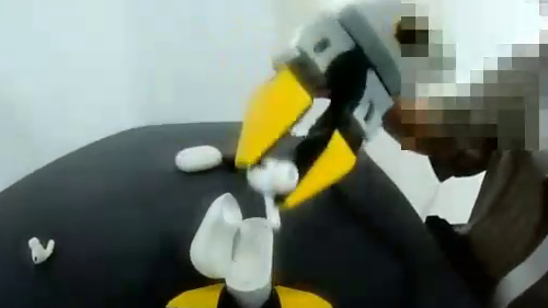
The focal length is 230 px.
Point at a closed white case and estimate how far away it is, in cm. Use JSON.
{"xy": [196, 158], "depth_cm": 29.7}
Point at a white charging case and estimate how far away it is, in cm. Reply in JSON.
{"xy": [235, 252], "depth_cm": 11.0}
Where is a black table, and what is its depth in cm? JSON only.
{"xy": [90, 240], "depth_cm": 16.4}
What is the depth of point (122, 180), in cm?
28.8
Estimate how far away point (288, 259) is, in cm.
15.2
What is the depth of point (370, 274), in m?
0.130
